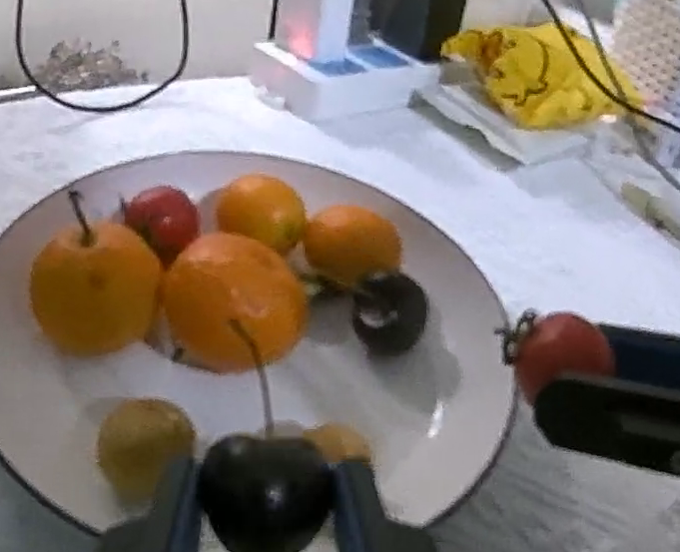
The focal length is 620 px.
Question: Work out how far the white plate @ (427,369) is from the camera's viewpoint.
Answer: 210 mm from the camera.

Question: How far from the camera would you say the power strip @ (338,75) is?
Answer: Depth: 347 mm.

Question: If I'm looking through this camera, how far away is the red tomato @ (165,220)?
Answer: It's roughly 209 mm from the lens.

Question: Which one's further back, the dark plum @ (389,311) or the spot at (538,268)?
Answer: The more distant is the spot at (538,268).

